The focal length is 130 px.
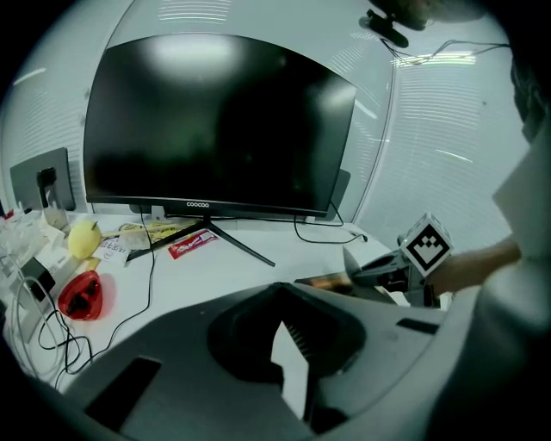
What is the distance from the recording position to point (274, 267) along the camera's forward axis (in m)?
0.29

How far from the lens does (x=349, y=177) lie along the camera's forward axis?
1.680ft

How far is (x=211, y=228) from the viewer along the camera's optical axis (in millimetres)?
323

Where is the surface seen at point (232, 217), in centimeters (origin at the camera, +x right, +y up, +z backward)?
(-15.6, 0.9, -44.6)

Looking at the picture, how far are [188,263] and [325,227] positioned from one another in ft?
1.70

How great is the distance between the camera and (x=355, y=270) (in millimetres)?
251

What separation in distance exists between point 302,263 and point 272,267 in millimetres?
84

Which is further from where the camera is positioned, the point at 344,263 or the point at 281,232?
the point at 281,232

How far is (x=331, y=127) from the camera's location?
24.8cm

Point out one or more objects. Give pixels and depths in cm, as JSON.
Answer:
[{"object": "dark monitor", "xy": [215, 121], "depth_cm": 18.3}]

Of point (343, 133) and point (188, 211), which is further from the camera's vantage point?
point (188, 211)

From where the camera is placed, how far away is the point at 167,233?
27.1cm

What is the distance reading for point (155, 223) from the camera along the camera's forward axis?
28.1cm

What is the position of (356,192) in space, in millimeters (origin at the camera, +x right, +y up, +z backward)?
(432, 149, -630)

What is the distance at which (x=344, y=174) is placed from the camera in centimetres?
49.4

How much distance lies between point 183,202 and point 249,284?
20.4 cm

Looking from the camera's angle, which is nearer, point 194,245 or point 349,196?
point 194,245

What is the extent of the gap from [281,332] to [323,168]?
13.26 inches
